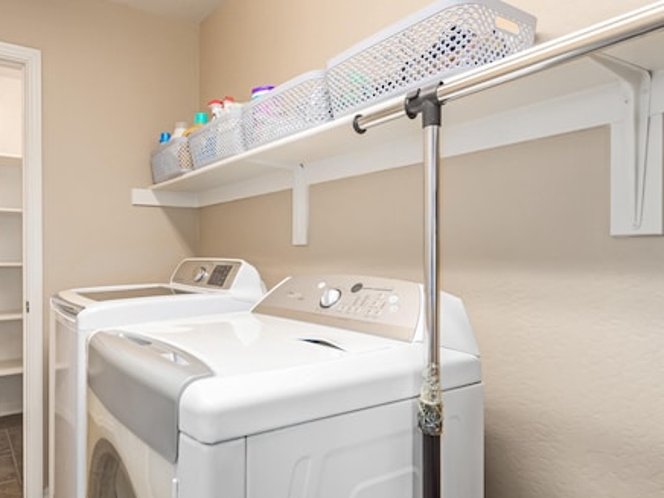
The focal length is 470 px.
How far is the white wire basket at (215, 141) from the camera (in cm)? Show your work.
Opposite edges: (188, 146), (242, 128)
Real span ≈ 20.8 cm
Span in the image = √((242 - 188)² + (146 - 128)²) = 57 px
Distance from the camera = focal length × real span / span in the image = 470 × 20.8 / 57 = 171.5 cm
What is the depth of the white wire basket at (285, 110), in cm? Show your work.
Opposite edges: (241, 124), (327, 94)
Real span ≈ 26.5 cm
Span in the image = √((327 - 241)² + (124 - 94)²) = 91 px
Distance from the camera = focal length × real span / span in the image = 470 × 26.5 / 91 = 136.9 cm
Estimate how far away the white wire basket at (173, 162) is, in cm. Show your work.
Opposite edges: (150, 163), (190, 156)
Real span ≈ 19.1 cm
Span in the image = √((190 - 150)² + (163 - 156)²) = 41 px
Distance from the camera = focal length × real span / span in the image = 470 × 19.1 / 41 = 219.0 cm
